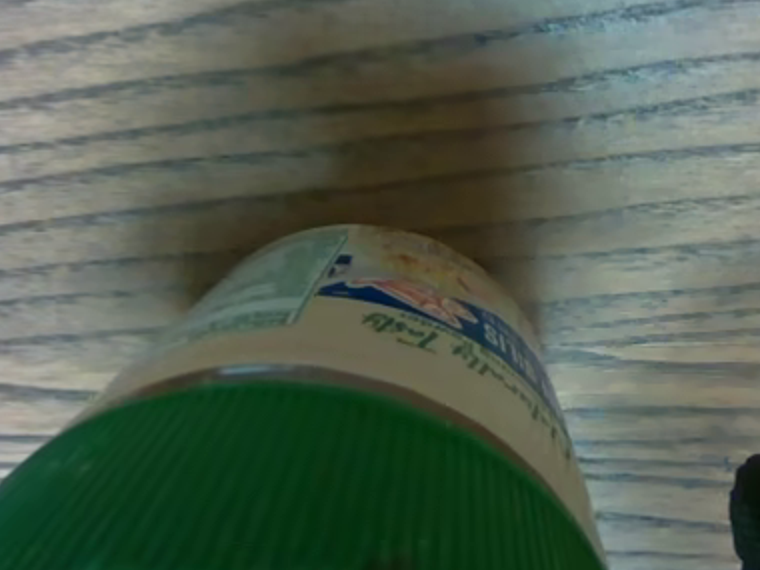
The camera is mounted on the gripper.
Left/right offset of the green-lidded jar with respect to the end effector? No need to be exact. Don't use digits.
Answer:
left one centimetre
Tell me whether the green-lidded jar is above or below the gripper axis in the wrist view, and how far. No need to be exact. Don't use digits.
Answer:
up three centimetres
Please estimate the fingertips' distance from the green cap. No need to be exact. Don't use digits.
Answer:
five centimetres
